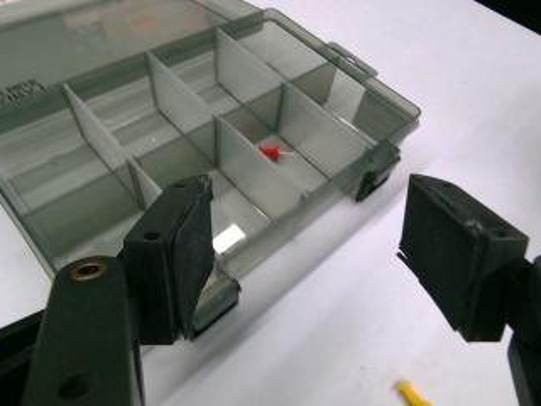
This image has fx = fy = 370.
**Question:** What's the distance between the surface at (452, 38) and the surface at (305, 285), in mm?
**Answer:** about 299 millimeters

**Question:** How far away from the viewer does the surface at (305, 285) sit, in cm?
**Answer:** about 18.5 centimeters

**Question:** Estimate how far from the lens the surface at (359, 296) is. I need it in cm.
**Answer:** about 18.5 centimeters

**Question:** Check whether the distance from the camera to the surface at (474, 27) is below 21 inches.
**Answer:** yes

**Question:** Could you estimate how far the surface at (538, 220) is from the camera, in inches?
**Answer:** about 8.9 inches

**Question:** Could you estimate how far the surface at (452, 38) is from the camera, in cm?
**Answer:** about 34.3 centimeters

